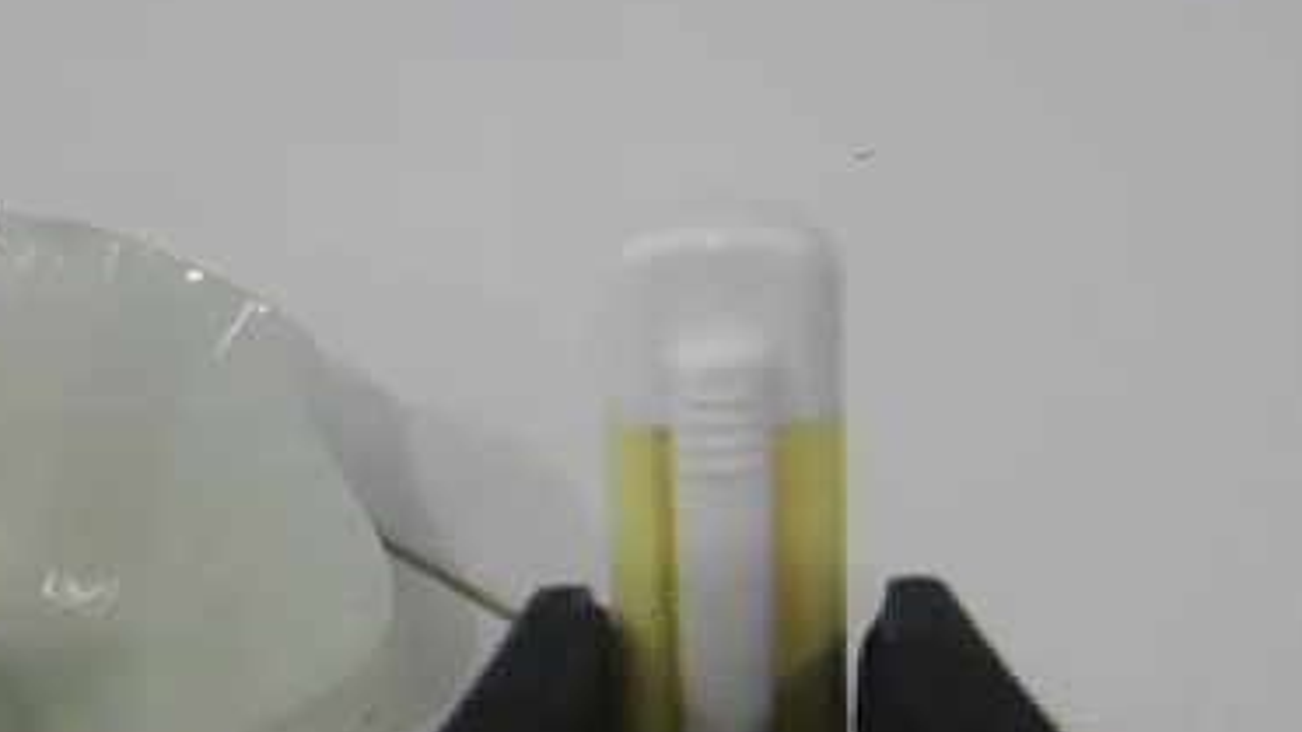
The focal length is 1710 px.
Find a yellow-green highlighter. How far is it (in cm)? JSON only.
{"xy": [729, 695], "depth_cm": 10.8}
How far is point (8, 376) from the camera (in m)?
0.334
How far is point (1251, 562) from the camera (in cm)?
33.2
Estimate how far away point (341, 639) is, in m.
0.270
